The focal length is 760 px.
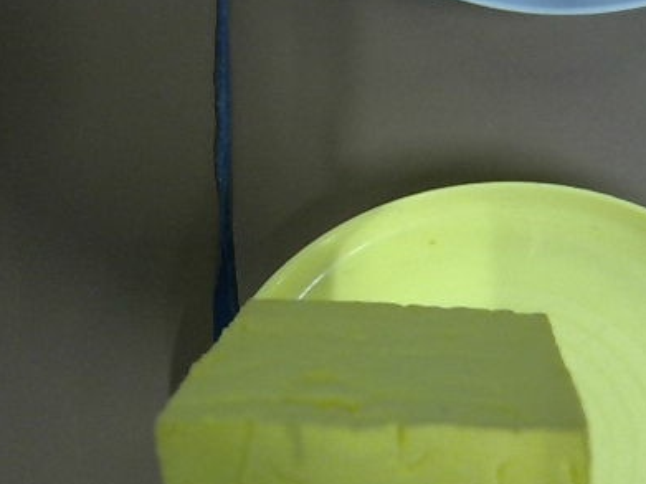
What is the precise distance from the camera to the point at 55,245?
0.872 feet

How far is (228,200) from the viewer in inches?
10.03

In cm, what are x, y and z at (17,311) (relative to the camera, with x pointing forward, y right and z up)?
(27.3, -10.9, -2.5)

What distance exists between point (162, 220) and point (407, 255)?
0.273 ft

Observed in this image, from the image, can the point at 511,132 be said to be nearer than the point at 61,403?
Yes

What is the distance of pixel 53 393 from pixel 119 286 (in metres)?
0.050

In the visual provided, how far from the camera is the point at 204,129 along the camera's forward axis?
0.250 meters

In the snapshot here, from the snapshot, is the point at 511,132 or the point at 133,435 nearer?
the point at 511,132

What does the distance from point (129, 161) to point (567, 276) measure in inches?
5.82

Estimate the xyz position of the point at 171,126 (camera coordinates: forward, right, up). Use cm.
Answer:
(25.1, -5.0, 3.8)

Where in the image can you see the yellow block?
(380, 473)

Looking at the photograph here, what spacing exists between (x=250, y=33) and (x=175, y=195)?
59 mm

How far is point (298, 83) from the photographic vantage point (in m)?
0.244

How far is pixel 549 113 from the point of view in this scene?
23.8 cm

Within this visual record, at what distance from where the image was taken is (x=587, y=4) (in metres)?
0.212

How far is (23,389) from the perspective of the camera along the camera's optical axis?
0.280 m

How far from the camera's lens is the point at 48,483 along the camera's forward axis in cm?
28.9
